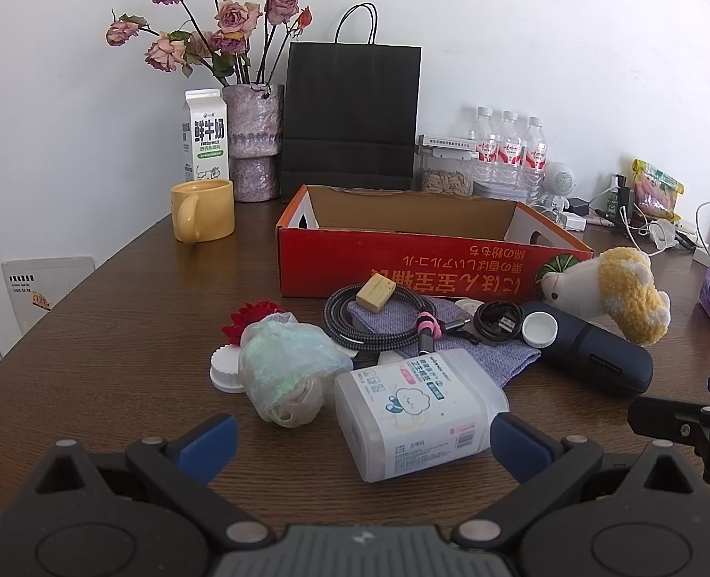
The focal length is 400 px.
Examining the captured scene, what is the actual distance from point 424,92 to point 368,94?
0.551 ft

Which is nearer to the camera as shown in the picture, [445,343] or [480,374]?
[480,374]

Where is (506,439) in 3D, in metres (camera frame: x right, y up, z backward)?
(0.050, -0.049, -0.117)

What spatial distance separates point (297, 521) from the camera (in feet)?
0.562

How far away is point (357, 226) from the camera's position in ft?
1.919

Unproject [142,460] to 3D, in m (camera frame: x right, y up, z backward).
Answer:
(-0.051, -0.040, -0.078)

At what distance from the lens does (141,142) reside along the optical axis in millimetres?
802

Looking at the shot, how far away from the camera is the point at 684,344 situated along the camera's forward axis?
13.31 inches

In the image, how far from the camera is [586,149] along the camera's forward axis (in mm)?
826

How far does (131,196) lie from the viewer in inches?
33.63

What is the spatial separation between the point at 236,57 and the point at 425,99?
1.328 feet

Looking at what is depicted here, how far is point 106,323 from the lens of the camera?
33.1 cm

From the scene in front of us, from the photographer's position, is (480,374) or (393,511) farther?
(480,374)

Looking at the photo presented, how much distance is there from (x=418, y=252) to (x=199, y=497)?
1.055 feet

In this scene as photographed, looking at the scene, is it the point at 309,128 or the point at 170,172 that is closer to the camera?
the point at 309,128

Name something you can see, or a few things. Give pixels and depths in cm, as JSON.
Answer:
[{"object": "open red cardboard box", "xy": [420, 261], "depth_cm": 37.0}, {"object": "white wipes tub", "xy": [415, 410], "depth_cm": 19.1}, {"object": "dark wooden table", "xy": [117, 336], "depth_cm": 31.2}, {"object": "crumpled plastic bag", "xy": [282, 368], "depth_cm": 21.2}]

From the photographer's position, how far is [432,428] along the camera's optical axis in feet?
0.604

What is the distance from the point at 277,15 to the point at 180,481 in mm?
716
